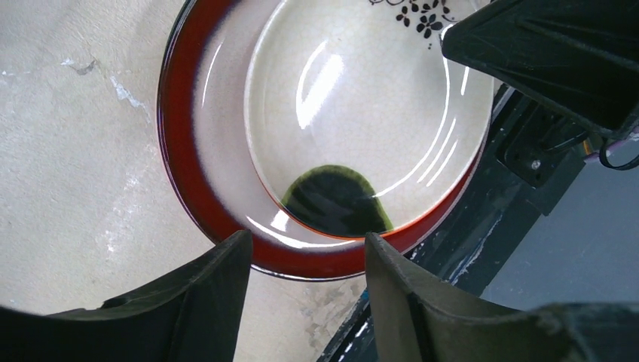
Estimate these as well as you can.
* **the spot at (x=99, y=268)/the spot at (x=349, y=289) farther from lens:** spot at (x=349, y=289)
* **viewer distance to the spot at (x=584, y=185) (millimeters):** 344
* **the spot at (x=121, y=110) distance to camera (millimeters):** 186
